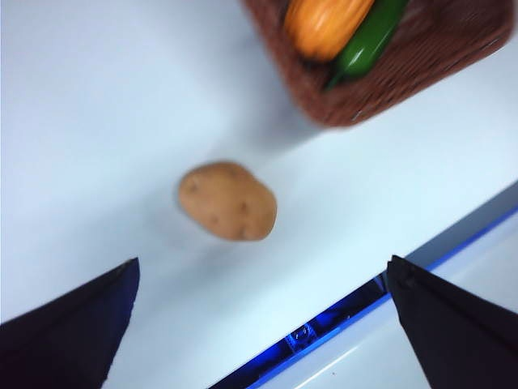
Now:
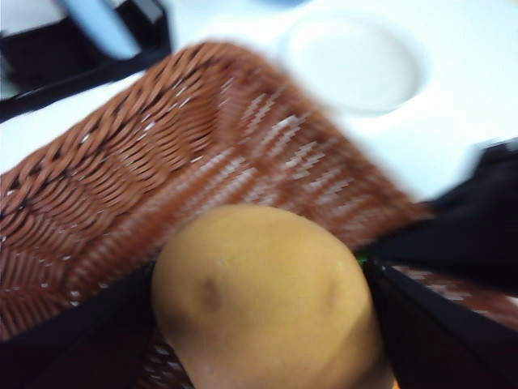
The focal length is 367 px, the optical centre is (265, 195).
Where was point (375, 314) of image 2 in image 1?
on the gripper
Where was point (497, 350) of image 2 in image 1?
on the gripper
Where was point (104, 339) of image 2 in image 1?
on the gripper
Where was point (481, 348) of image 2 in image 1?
on the gripper
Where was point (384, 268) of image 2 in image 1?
on the gripper
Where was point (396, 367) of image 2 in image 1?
on the gripper
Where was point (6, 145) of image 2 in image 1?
out of view
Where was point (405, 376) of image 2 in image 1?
on the gripper
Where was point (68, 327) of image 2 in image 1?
on the gripper
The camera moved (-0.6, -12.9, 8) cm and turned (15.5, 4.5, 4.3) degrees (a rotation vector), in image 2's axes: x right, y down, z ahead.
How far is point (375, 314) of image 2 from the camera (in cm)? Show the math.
In image 1: it moves with the camera, so can't triangulate
Depth by eye ~ 11.3 cm
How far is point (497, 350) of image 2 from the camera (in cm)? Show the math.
In image 1: it moves with the camera, so can't triangulate
Depth by eye ~ 7.0 cm
